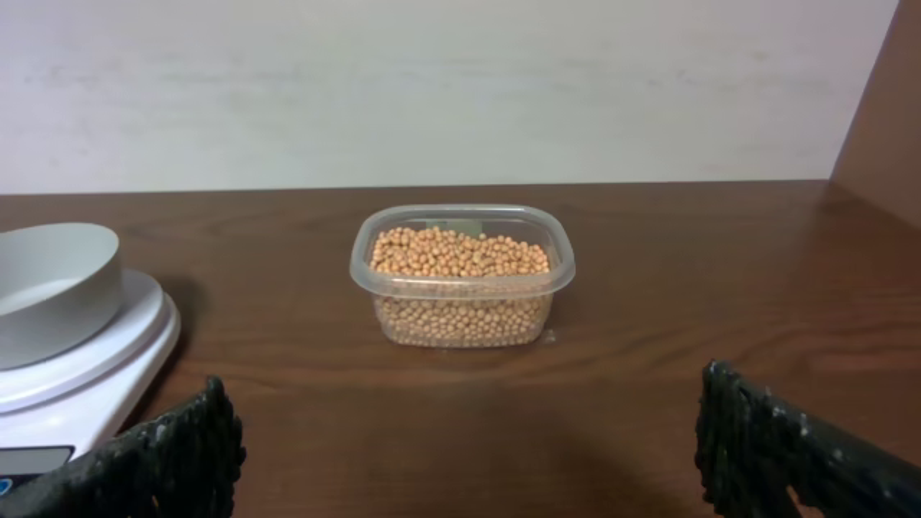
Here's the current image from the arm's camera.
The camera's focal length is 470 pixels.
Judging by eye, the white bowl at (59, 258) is fourteen inches from the camera.
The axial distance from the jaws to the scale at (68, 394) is six inches.
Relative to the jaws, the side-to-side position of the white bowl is twelve inches to the left.
